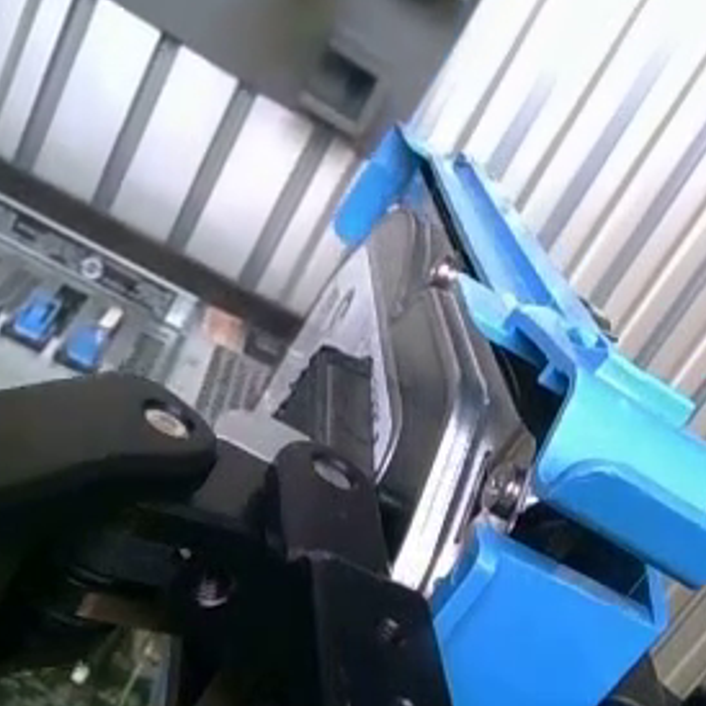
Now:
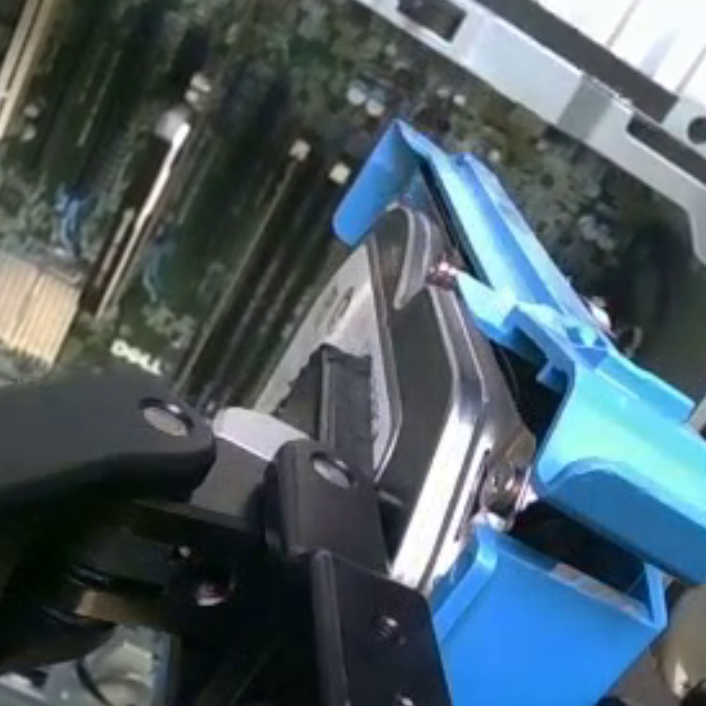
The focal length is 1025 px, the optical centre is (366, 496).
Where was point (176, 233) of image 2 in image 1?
hidden
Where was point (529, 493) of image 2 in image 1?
moved
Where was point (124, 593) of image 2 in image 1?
on the gripper
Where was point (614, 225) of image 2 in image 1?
hidden
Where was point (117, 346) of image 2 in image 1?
hidden
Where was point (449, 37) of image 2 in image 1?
hidden
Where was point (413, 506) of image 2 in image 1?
moved
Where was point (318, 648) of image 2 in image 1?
on the gripper
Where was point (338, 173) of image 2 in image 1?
hidden
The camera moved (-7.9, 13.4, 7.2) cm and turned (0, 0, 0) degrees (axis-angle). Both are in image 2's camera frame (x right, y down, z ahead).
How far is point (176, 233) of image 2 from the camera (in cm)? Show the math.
Match in image 1: hidden, so can't triangulate
Depth ≈ 46.4 cm
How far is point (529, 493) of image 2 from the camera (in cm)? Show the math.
Match in image 1: it moved, so can't triangulate
Depth ≈ 11.7 cm
